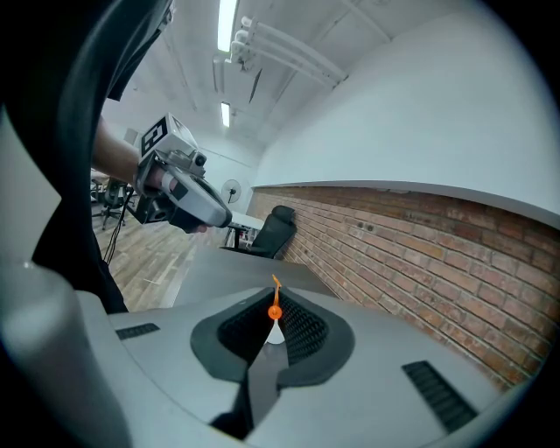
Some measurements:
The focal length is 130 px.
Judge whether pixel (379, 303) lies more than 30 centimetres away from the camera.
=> yes
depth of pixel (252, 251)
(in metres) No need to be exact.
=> The camera is 1.03 metres from pixel (252, 251).
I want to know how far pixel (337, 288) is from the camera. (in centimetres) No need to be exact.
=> About 73 centimetres.
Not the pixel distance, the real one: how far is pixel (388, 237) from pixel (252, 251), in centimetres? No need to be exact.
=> I'd say 91 centimetres.
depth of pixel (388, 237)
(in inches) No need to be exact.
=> Its depth is about 22 inches.
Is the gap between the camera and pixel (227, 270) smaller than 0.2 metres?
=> no
